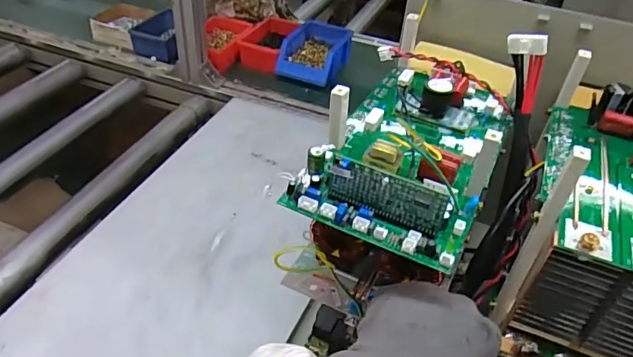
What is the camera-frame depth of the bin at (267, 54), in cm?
102.2
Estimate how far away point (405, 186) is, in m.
0.363
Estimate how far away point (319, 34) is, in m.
0.947
